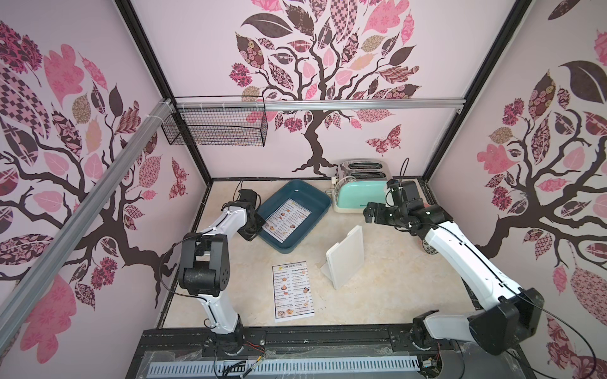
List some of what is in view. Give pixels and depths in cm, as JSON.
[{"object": "clear acrylic menu holder", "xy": [345, 259], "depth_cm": 75.5}, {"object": "old Dim Sum Inn menu", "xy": [292, 288], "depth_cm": 87.1}, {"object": "black wire basket", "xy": [214, 122], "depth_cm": 96.7}, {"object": "white slotted cable duct", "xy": [413, 362], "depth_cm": 71.9}]
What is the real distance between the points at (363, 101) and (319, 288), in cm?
77.7
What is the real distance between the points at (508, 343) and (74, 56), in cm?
112.5
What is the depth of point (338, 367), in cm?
71.0
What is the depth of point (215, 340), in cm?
65.0
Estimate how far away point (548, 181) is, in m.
0.64
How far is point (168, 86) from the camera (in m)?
0.87
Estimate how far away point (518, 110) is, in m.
0.74
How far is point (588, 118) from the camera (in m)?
0.55
